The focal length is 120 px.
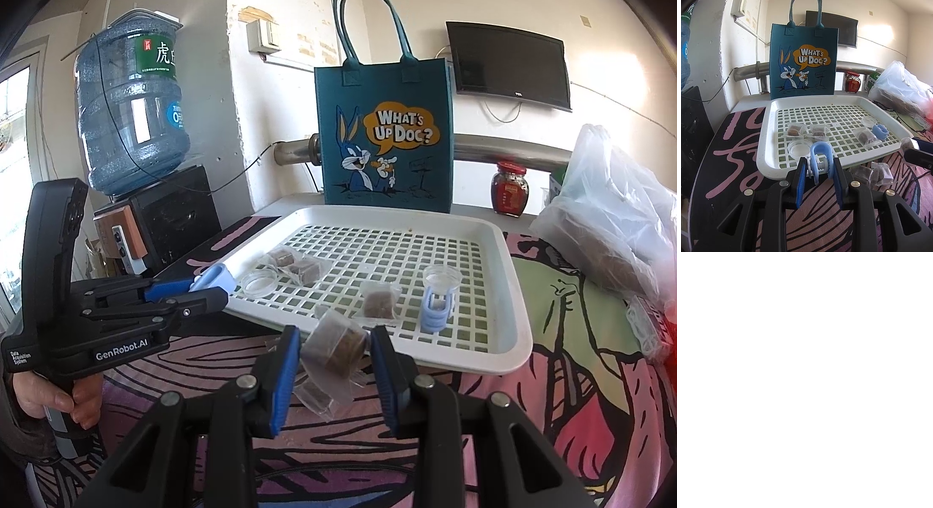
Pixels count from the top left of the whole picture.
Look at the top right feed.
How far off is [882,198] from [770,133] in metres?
0.200

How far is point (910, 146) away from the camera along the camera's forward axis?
0.106 meters

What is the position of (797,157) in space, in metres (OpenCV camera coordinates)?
(-0.015, 0.049, 0.183)

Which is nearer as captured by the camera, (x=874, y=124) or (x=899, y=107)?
(x=874, y=124)

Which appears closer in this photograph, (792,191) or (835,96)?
(792,191)

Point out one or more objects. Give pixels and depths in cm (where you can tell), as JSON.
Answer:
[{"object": "red-lidded jar", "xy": [852, 82], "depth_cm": 50.5}, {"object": "clear plastic bag", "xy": [901, 89]}, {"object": "white grid tray", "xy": [771, 164]}, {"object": "light blue clip", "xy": [821, 155]}]

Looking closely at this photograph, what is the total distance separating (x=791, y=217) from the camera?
0.375ft

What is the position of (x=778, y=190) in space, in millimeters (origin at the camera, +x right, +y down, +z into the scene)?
(-20, 43, 71)

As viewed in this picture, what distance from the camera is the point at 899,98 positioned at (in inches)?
13.96

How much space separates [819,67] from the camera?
16.48 inches

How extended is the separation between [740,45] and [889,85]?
0.737 meters

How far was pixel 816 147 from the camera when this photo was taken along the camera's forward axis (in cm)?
12.1

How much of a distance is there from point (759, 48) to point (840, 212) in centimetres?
122.6

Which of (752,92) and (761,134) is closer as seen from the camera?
(761,134)

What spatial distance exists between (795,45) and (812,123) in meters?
0.307

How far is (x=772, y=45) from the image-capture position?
13.11 inches

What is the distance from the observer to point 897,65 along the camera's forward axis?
0.308 m

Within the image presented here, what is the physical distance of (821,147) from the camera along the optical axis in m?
0.122
